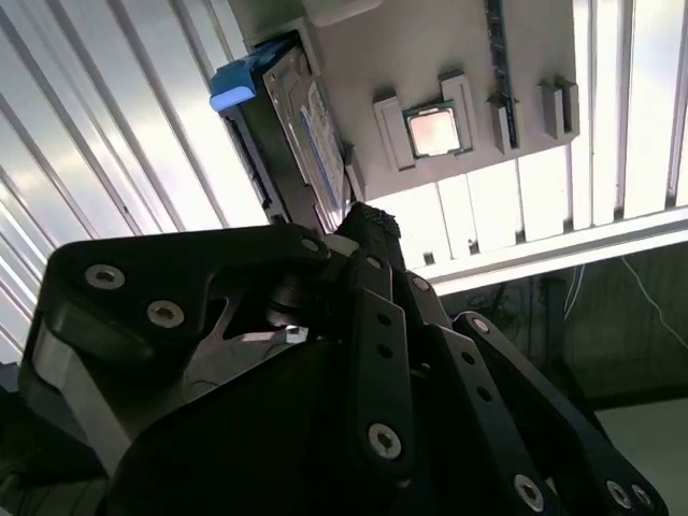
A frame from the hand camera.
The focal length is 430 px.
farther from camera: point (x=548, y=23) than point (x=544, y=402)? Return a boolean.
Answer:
true
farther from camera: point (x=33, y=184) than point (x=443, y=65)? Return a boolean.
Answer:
true
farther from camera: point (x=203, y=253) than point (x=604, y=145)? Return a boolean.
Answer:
false
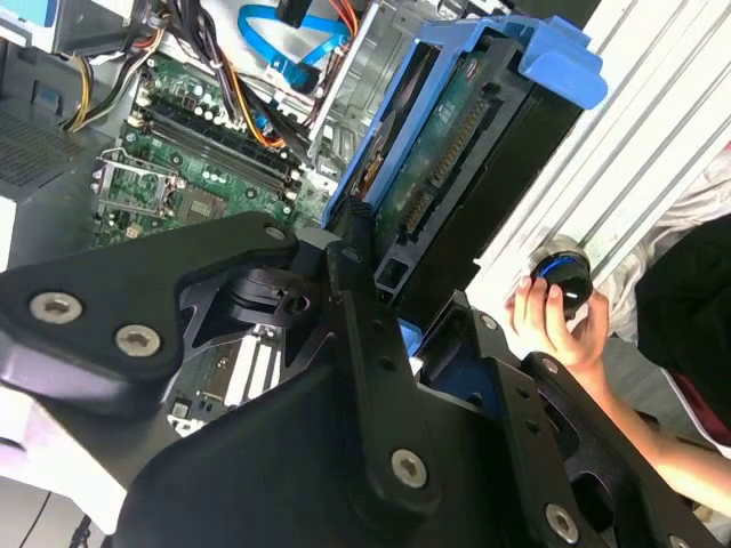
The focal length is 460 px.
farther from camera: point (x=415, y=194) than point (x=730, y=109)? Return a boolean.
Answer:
false
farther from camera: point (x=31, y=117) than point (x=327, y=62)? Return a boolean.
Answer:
true
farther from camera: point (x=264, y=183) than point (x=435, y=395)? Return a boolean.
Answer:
true
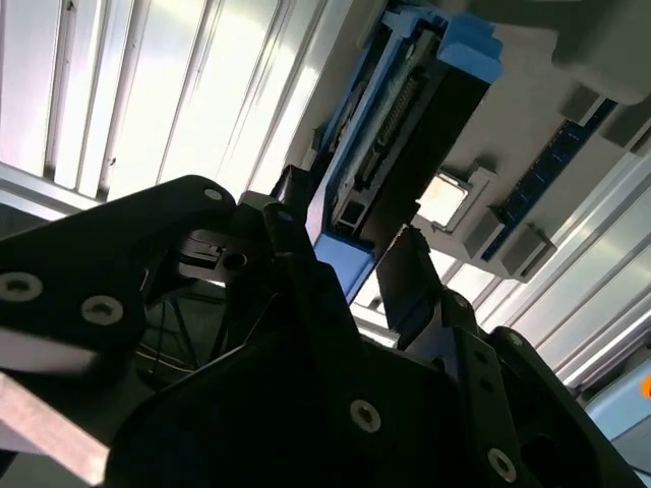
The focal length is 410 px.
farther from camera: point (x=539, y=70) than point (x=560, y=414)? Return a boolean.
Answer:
true
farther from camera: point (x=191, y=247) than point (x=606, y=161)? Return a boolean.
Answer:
false
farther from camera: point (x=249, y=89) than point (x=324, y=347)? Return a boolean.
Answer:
true
